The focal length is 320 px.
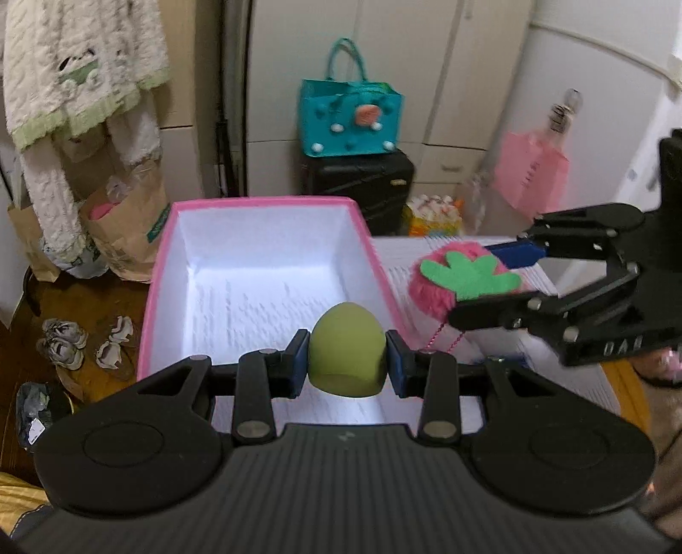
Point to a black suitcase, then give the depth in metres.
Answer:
(362, 187), 0.971 metres

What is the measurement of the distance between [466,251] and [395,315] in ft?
0.35

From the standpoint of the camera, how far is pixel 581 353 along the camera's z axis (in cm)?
10.7

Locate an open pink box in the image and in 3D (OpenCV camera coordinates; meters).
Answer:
(156,272), at (-0.166, 0.008, 0.247)

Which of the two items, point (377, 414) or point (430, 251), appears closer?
point (377, 414)

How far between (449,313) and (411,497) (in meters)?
0.13

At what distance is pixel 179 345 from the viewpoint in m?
0.28

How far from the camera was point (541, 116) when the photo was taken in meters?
0.95

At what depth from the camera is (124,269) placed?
2.908 feet

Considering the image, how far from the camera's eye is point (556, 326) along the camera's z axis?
12.0 cm

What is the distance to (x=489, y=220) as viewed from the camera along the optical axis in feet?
4.31

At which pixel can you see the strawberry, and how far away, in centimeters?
[434, 294], 16.6 centimeters

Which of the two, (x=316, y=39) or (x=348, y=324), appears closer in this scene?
(x=348, y=324)

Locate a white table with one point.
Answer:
(562, 374)

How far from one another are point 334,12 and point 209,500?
1056 millimetres

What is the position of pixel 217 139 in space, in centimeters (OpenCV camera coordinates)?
(-52.9, -52.0, 118.7)

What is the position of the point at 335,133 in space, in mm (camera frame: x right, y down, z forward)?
(-25, -379, 873)

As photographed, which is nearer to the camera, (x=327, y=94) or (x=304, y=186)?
(x=327, y=94)

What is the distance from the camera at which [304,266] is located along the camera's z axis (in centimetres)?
41.7

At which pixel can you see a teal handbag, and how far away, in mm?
[352,117], 848 mm

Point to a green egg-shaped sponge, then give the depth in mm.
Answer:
(345, 347), 134 mm

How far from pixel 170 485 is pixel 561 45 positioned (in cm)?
139.9

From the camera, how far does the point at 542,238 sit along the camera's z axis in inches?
7.35
